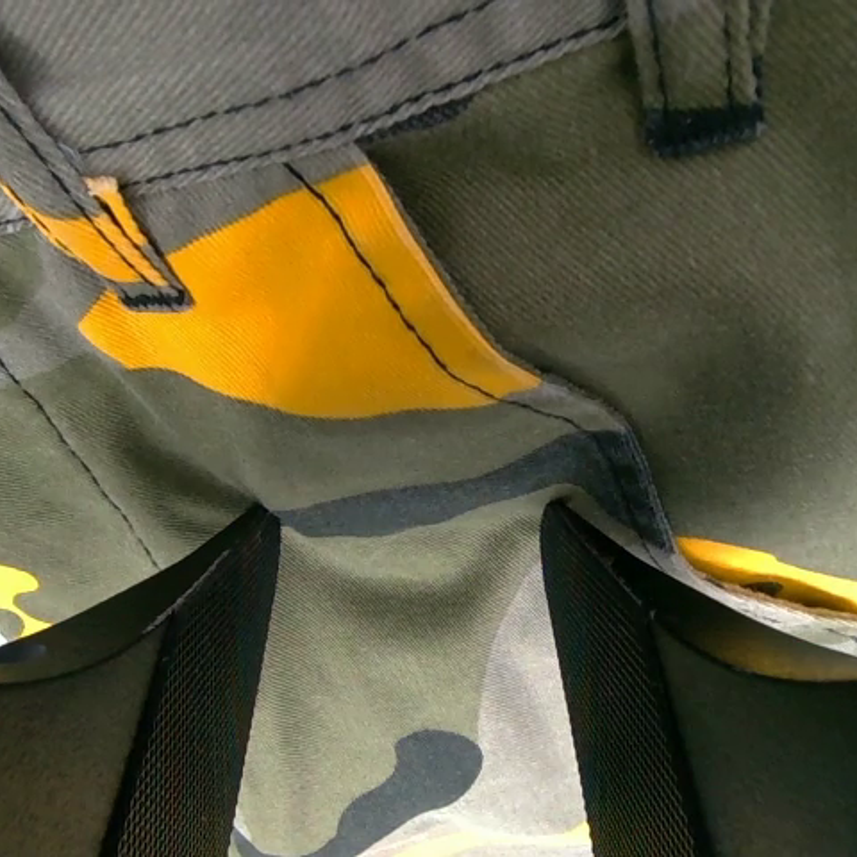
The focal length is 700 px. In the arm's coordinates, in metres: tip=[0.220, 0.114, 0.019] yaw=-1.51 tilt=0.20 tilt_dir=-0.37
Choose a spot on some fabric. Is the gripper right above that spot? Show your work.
Fabric: pixel (761, 313)
Spot straight below the gripper: (407, 518)
Offset right in the image ≈ 0.044 m
Offset up in the image ≈ 0.064 m
Image right, in the arm's axes = (cos(yaw), sin(yaw)) = (cos(-1.51), sin(-1.51)) = (0.061, -0.998)
Image up, in the arm's axes = (-sin(yaw), cos(yaw)) = (0.998, 0.061)
Move = offset right × image right + offset up × image up = 0.044 × (0.061, -0.998) + 0.064 × (0.998, 0.061) = (0.067, -0.040) m
New position = tip + move = (0.220, 0.114) + (0.067, -0.040) = (0.287, 0.074) m
Length of the move = √(0.067² + (-0.040)²) = 0.078 m
Lined up (within 0.02 m)? 0.078 ≥ 0.02, so no
